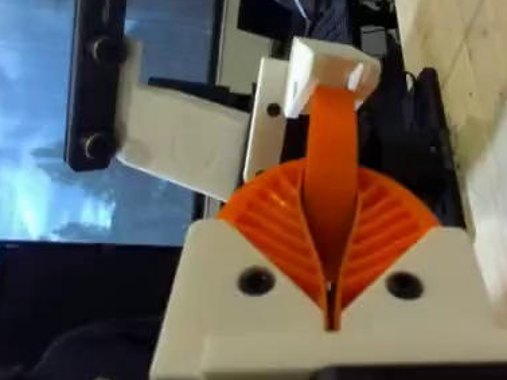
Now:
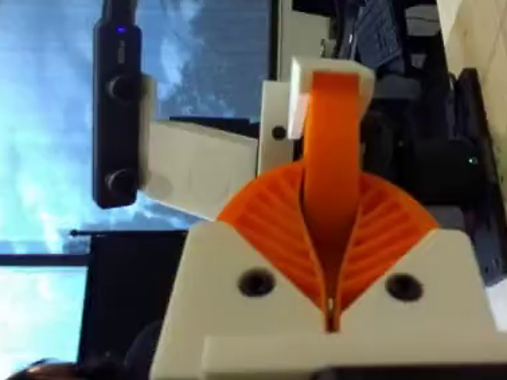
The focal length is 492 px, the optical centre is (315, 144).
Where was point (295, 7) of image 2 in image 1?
[239, 26]
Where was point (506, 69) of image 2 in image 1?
[466, 65]
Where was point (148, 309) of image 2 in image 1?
[58, 326]
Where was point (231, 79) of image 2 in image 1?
hidden
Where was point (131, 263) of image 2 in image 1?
[42, 276]
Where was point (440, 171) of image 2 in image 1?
[402, 156]
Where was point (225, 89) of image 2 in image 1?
hidden
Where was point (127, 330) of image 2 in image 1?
[31, 350]
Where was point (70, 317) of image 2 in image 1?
out of view
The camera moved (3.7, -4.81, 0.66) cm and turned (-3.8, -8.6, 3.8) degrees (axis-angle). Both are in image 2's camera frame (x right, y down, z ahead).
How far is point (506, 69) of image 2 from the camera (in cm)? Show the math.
Match in image 1: (466, 65)
Lens distortion: small
Without the rotation = (466, 65) rotated by (3.8, 8.6, -3.8) degrees = (547, 12)
Parallax in y = 12 − 69 = -57 px
Pixels from centre = 12 − 144 = -132 px
Depth = (focal length × move down − pixels from centre × move ahead) ÷ parallax = (492 × (-4.81) − (-132) × 0.66) ÷ (-57) = (-2366.52 − (-87.12)) ÷ (-57) = -2279.4 ÷ (-57) = 40.0 cm
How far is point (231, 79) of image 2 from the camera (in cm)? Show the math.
Match in image 1: hidden, so can't triangulate
Depth ≈ 225.1 cm
